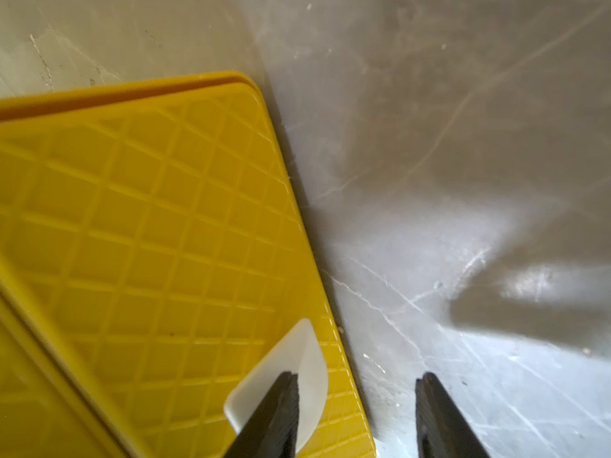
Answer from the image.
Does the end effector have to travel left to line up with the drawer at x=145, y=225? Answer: Yes.
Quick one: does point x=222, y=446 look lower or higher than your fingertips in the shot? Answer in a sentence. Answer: Point x=222, y=446 is lower in the shot.
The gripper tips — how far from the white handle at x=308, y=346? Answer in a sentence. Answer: Measured at the fingertips, my distance to the white handle at x=308, y=346 is 2.2 centimeters.
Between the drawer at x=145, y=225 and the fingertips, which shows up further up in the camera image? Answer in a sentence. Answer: In the camera image, the drawer at x=145, y=225 appears further up.
